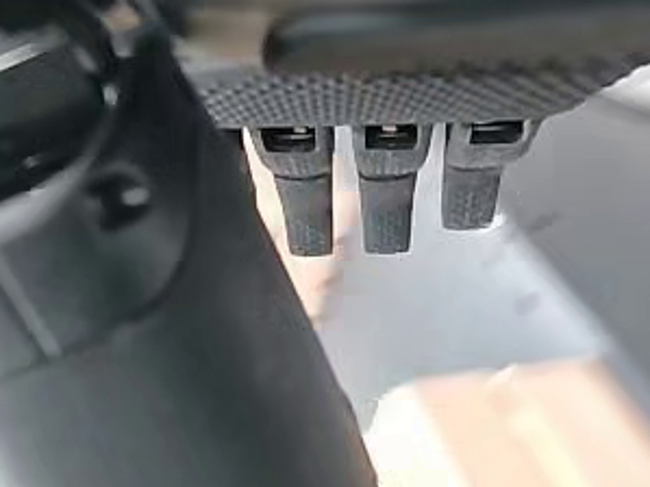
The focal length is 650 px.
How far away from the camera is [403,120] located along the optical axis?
9.6 centimetres

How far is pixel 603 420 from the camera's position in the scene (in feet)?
1.20

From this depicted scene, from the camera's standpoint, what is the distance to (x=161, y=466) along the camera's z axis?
6.2 centimetres

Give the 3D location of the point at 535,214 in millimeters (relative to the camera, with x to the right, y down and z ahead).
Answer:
(153, -21, 489)

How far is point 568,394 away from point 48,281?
374 millimetres

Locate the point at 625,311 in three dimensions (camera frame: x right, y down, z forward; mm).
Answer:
(188, 44, 416)

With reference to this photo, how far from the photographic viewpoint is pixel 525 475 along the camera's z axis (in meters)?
0.33

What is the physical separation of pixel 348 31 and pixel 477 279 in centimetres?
48.9

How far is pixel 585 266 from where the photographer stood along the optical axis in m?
0.45

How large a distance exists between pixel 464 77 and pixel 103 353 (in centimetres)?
5.4

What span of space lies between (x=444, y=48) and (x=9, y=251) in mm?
42

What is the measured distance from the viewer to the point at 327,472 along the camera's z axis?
0.07 m

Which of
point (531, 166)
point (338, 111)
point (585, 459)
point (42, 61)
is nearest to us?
point (42, 61)

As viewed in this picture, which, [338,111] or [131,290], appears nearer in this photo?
[131,290]

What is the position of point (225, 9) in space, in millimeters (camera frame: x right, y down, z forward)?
(-8, -19, 56)

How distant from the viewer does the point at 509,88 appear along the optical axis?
8.5 cm

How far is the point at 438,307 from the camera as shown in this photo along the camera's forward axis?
1.921ft

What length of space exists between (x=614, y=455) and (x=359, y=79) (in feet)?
1.10

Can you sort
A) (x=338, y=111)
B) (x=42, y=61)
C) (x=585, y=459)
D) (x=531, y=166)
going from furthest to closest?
(x=531, y=166) → (x=585, y=459) → (x=338, y=111) → (x=42, y=61)

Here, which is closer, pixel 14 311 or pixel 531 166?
pixel 14 311

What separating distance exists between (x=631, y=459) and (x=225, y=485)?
1.134 feet

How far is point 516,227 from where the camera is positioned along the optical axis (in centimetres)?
48.0
